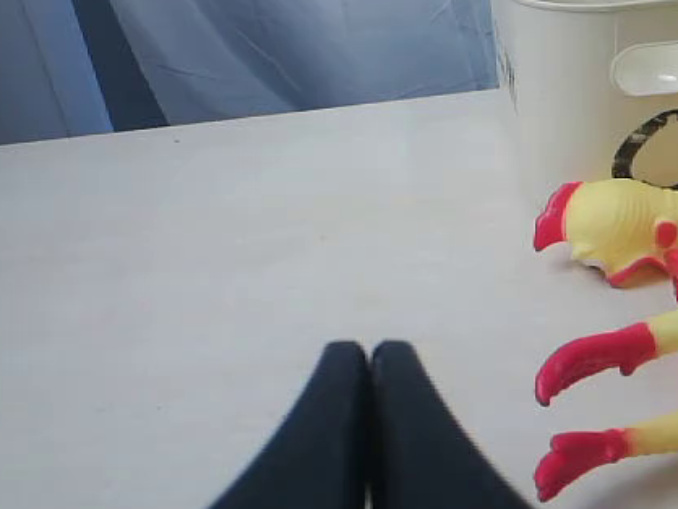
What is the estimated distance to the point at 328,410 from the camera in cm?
9.5

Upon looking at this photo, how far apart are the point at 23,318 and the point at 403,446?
44.5cm

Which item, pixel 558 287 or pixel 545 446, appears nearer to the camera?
pixel 545 446

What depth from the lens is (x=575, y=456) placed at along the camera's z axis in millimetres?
301

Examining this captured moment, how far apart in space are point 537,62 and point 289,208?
0.692ft

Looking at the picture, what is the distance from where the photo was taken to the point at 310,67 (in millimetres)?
889

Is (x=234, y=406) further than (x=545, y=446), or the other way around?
(x=234, y=406)

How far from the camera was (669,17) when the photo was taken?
363 millimetres

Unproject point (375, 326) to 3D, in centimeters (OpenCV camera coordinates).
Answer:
(2.0, 3.8, 43.2)

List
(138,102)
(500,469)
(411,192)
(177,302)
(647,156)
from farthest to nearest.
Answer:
(138,102)
(411,192)
(177,302)
(647,156)
(500,469)

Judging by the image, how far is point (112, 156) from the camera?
0.668 meters

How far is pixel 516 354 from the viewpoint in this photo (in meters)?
0.398

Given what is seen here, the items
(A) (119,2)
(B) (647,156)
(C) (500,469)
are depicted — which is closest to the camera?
(C) (500,469)

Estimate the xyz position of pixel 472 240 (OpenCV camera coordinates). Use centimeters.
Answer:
(8.2, -0.8, 48.6)

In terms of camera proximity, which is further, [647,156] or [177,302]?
[177,302]

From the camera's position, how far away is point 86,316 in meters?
0.481

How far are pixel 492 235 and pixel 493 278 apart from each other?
0.044 metres

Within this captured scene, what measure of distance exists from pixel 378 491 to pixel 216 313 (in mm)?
376

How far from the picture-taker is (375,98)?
0.886 meters

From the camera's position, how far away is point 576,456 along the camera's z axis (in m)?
0.301

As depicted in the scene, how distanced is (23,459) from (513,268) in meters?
0.270

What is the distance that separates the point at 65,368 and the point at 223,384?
9.3 centimetres

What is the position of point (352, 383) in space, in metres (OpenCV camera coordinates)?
(0.002, 0.016, 0.102)
